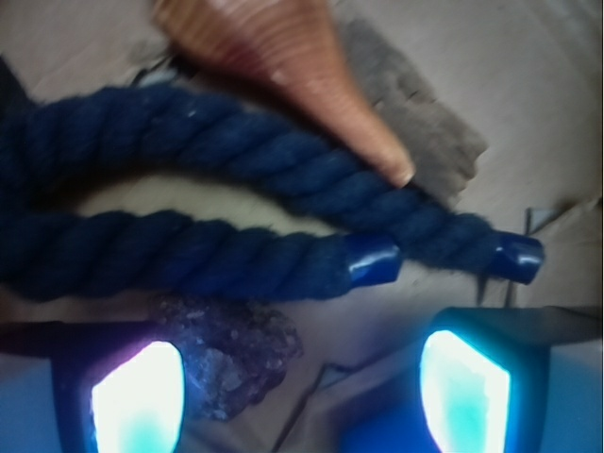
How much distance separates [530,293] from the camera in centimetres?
9.5

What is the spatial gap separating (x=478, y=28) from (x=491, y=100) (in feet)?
0.080

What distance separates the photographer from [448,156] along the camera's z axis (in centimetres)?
8.0

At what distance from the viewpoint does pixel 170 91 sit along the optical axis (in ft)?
0.235

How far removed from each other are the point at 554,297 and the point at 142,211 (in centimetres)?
13.4

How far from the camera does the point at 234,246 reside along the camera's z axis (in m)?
0.076

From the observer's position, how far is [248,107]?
8.9cm

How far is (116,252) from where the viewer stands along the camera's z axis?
7.2cm

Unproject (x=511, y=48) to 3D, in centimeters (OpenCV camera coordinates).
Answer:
(7.4, -6.0, 9.4)

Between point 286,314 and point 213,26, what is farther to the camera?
point 286,314

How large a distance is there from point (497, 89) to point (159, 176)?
0.358ft

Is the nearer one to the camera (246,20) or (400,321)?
(246,20)

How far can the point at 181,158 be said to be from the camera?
0.245ft

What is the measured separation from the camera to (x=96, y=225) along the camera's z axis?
73 mm

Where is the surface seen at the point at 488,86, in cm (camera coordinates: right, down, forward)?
(6.4, -4.6, 9.4)

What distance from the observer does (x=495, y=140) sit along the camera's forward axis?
0.094 meters

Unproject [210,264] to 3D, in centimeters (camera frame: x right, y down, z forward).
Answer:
(-1.8, 0.8, 7.5)

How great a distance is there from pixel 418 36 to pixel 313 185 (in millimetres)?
61

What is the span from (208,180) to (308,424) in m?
0.079

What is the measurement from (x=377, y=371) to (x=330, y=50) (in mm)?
89
